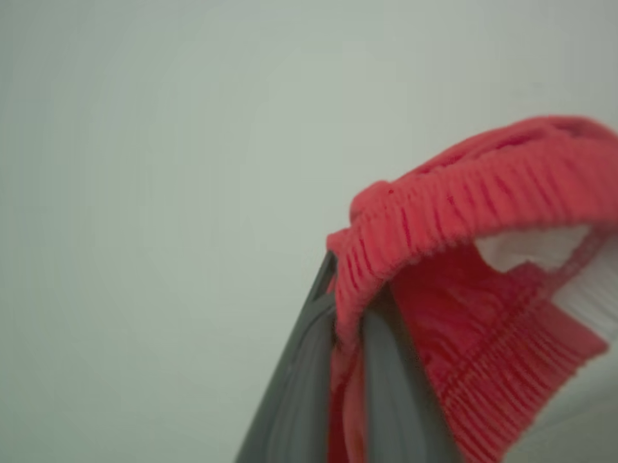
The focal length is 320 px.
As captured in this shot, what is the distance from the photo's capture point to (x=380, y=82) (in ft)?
1.48

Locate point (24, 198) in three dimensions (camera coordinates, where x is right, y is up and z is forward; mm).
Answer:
(-363, 42, 423)

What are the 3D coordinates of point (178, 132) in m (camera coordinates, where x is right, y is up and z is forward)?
(-0.173, 0.133, 0.439)

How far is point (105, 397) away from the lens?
17.64 inches

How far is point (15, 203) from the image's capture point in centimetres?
42.3

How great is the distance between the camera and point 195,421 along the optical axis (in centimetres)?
46.6

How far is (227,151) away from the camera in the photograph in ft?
1.47

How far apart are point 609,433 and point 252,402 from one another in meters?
0.52

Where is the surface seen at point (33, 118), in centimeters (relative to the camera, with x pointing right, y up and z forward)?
(-34.5, 14.3, 41.6)

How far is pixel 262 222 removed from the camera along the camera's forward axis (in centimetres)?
45.8

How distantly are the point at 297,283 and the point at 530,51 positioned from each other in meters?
0.52

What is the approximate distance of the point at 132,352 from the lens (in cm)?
44.8

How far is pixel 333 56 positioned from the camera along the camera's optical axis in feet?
1.45

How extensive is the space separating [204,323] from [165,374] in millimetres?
92

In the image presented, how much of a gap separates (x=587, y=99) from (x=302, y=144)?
481 mm

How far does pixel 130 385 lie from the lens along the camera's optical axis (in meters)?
0.45

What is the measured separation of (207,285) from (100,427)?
25.7cm

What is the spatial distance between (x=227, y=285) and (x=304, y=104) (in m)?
0.28
